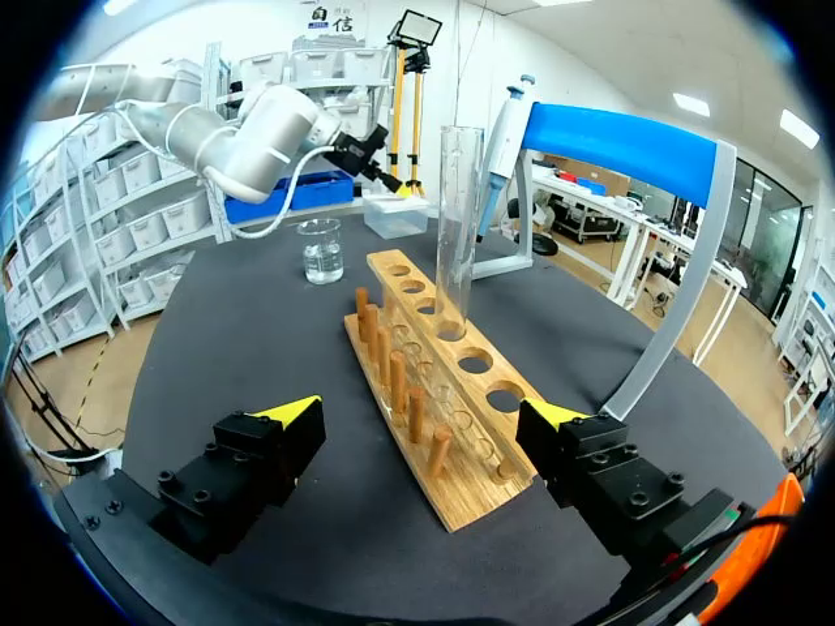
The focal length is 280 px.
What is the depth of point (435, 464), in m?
0.148
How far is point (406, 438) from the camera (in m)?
0.185
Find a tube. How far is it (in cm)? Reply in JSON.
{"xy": [458, 215], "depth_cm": 12.8}
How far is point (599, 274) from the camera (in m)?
2.201
